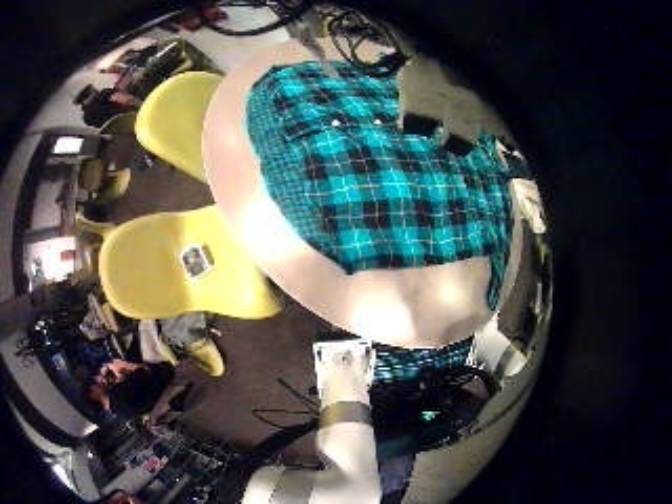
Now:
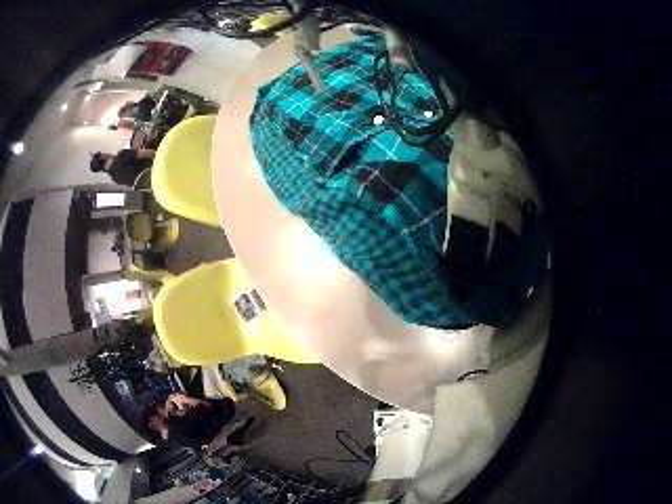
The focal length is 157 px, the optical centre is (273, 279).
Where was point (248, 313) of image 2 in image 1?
[196, 269]
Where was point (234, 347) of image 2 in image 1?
[179, 302]
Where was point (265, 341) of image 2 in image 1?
[212, 297]
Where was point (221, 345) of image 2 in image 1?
[167, 299]
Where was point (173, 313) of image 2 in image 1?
[120, 262]
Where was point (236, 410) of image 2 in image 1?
[175, 374]
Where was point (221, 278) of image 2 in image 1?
[171, 229]
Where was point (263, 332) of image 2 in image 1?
[210, 287]
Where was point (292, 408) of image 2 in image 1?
[230, 374]
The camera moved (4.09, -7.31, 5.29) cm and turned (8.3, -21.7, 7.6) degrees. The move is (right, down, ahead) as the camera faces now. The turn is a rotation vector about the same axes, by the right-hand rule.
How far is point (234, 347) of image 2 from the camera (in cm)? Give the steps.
Match in image 1: (179, 302)
Lens distortion: too large to triangulate
Estimated depth ≈ 73.0 cm
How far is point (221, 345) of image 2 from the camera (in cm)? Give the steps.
Match in image 1: (167, 299)
Lens distortion: too large to triangulate
Estimated depth ≈ 70.2 cm
